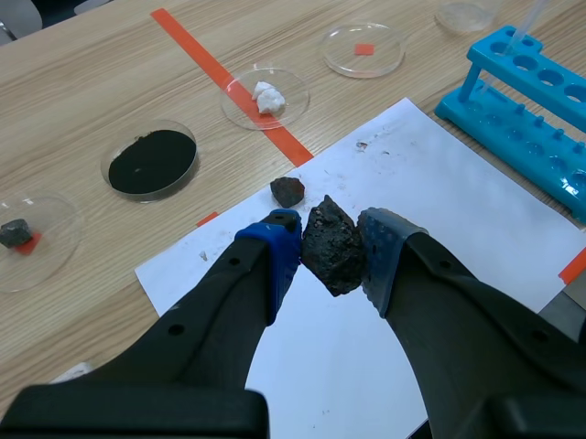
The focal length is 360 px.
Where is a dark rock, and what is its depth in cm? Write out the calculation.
Position in the image: (332, 251)
Opposite edges: (310, 270), (355, 228)
Span in the image = √((355 − 310)² + (270 − 228)²) = 62 px
Actual span ≈ 2.3 cm
Distance from the camera = focal length × actual span / span in the image = 360 × 2.3 / 62 = 13.4 cm
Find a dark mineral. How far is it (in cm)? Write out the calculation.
Position in the image: (15, 232)
Opposite edges: (10, 222), (18, 245)
Span in the image = √((18 − 10)² + (245 − 222)²) = 24 px
Actual span ≈ 2.0 cm
Distance from the camera = focal length × actual span / span in the image = 360 × 2.0 / 24 = 30.0 cm
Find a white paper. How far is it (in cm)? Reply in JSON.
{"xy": [332, 372], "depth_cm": 24.1}
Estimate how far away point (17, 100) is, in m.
0.39
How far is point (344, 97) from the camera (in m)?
0.37
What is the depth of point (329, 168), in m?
0.33
